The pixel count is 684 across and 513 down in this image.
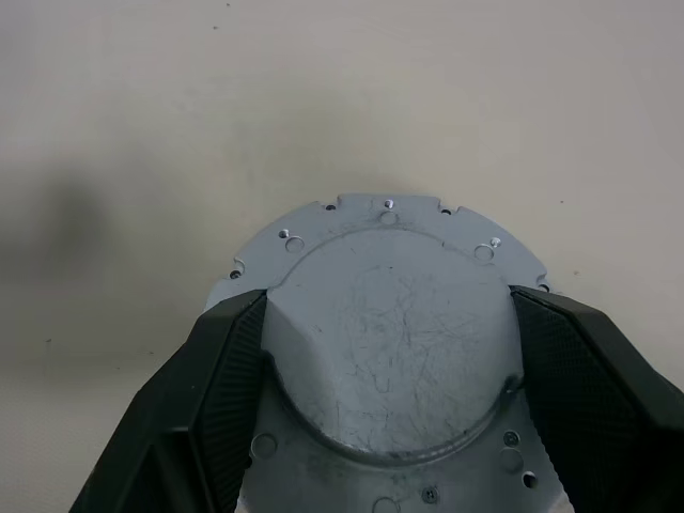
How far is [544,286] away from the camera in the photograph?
10.2 cm

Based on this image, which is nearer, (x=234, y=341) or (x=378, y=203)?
(x=234, y=341)

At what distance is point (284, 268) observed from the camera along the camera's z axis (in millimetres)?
102

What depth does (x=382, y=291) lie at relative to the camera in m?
0.095

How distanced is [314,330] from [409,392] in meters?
0.023

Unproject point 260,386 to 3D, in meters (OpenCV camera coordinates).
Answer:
(-0.016, 0.027, 0.087)

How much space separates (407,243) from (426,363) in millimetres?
29

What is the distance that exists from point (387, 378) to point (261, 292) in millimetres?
34

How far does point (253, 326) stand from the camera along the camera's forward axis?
8.6 cm

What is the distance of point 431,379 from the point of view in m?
0.085

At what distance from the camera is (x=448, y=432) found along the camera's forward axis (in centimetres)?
8.0

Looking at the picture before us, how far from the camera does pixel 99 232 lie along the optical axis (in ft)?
0.483

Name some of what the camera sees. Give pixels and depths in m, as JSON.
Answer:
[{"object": "dull grey round metal lid", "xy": [398, 354], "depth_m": 0.088}]

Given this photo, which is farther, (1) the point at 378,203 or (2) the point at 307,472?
(1) the point at 378,203

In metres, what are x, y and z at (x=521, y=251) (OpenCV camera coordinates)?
(0.046, -0.001, 0.105)

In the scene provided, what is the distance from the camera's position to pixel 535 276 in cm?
10.2
